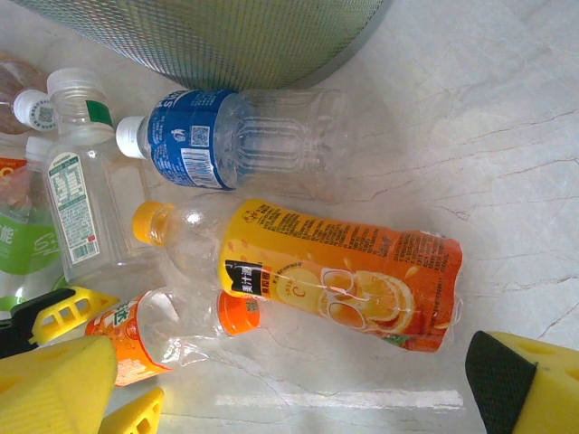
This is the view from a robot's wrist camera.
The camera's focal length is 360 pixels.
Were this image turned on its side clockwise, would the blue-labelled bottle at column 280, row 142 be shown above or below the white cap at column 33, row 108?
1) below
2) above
1) below
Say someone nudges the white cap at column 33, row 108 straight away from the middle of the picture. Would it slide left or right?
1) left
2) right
1) left
